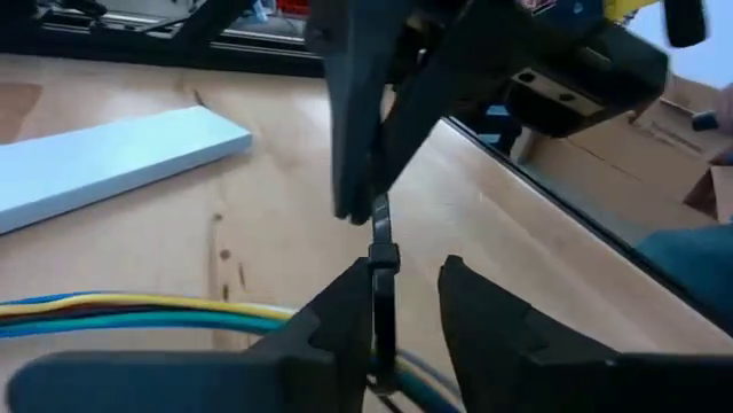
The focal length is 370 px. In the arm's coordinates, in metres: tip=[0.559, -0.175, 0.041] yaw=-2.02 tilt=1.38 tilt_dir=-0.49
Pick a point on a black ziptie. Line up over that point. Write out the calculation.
Black ziptie: pixel (381, 301)
Going straight down, the gripper lands at: (373, 367)
Gap right in the image ≈ -0.008 m, ignoring height (the point only appears right of the landing spot because of the viewpoint)
Gap up in the image ≈ -0.017 m, ignoring height (the point only appears above the landing spot because of the viewpoint)
Image right, in the arm's axes = (cos(yaw), sin(yaw)) = (cos(-2.02), sin(-2.02)) = (-0.434, -0.901)
Image up, in the arm's axes = (-sin(yaw), cos(yaw)) = (0.901, -0.434)
Move = gap right × image right + gap up × image up = -0.008 × (-0.434, -0.901) + (-0.017) × (0.901, -0.434) = (-0.012, 0.015) m
Goal = tip + move = (0.559, -0.175) + (-0.012, 0.015) = (0.547, -0.160) m
Distance to move = √((-0.012)² + 0.015²) = 0.019 m
Lined up already (within 0.02 m)? 0.019 < 0.02, so yes
